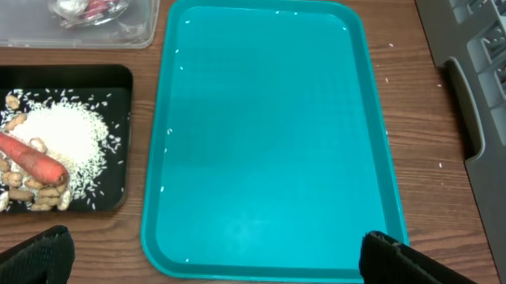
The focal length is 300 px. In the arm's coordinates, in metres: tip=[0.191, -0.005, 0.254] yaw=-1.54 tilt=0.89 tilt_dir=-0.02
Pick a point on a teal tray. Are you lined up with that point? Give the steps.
Teal tray: pixel (271, 185)
Going straight down, the gripper lands at: (201, 264)
Error right in the picture ≈ 0.084 m
Error up in the picture ≈ 0.090 m
Picture right, in the arm's axes = (cos(yaw), sin(yaw)) = (cos(-1.54), sin(-1.54)) = (0.031, -1.000)
Picture up, in the arm's axes = (-sin(yaw), cos(yaw)) = (1.000, 0.031)
Move = error right × picture right + error up × picture up = 0.084 × (0.031, -1.000) + 0.090 × (1.000, 0.031) = (0.093, -0.081) m
Goal = tip + move = (0.191, -0.005) + (0.093, -0.081) = (0.284, -0.086) m
Distance to move = √(0.093² + (-0.081)²) = 0.123 m
Lined up (within 0.02 m)? 0.123 ≥ 0.02, so no
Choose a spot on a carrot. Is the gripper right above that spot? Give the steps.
Carrot: pixel (44, 168)
Going straight down, the gripper lands at: (201, 264)
Error right in the picture ≈ -0.171 m
Error up in the picture ≈ 0.090 m
Picture right, in the arm's axes = (cos(yaw), sin(yaw)) = (cos(-1.54), sin(-1.54)) = (0.031, -1.000)
Picture up, in the arm's axes = (-sin(yaw), cos(yaw)) = (1.000, 0.031)
Move = error right × picture right + error up × picture up = -0.171 × (0.031, -1.000) + 0.090 × (1.000, 0.031) = (0.085, 0.174) m
Goal = tip + move = (0.191, -0.005) + (0.085, 0.174) = (0.276, 0.169) m
Distance to move = √(0.085² + 0.174²) = 0.194 m
Lined up (within 0.02 m)? 0.194 ≥ 0.02, so no
